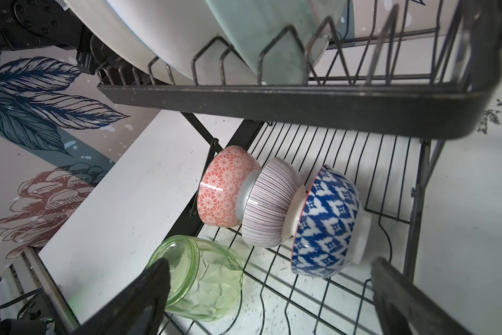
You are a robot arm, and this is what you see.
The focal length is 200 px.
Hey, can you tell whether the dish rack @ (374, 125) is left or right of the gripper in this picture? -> right
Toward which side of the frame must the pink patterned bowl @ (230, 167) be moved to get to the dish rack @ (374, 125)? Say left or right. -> right
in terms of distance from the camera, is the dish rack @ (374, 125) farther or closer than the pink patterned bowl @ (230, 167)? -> closer
